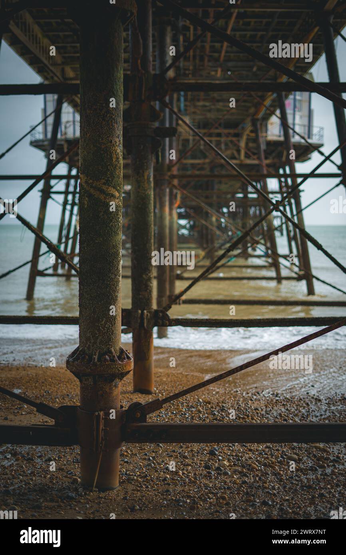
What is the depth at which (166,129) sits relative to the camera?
4.27m

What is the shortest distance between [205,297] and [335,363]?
19.3 ft

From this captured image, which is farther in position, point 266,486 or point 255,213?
point 255,213

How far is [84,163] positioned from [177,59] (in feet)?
7.93

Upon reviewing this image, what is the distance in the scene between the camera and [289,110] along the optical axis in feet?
52.0

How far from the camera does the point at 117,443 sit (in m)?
2.52

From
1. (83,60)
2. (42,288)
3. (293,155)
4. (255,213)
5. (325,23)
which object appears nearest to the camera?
(83,60)

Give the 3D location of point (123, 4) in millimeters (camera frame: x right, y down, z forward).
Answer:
(-266, -1461, 2318)

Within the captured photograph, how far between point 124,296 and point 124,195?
822 centimetres

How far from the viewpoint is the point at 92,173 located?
7.77 ft

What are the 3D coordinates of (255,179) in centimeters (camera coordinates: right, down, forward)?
(233, -277, 1227)

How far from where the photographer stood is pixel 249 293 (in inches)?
483

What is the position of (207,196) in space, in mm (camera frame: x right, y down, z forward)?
(1711, -3959, 21234)

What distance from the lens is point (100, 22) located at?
2324mm

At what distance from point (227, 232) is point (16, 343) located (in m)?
21.6

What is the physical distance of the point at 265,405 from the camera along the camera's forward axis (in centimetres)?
397

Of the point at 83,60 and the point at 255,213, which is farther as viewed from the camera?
the point at 255,213

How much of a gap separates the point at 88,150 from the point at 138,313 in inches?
85.1

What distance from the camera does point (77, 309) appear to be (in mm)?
9766

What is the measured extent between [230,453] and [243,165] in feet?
53.4

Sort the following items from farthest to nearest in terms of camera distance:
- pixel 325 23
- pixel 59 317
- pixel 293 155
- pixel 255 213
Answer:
pixel 255 213
pixel 293 155
pixel 325 23
pixel 59 317

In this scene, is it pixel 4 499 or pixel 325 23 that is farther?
pixel 325 23

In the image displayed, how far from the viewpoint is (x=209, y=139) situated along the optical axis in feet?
45.1
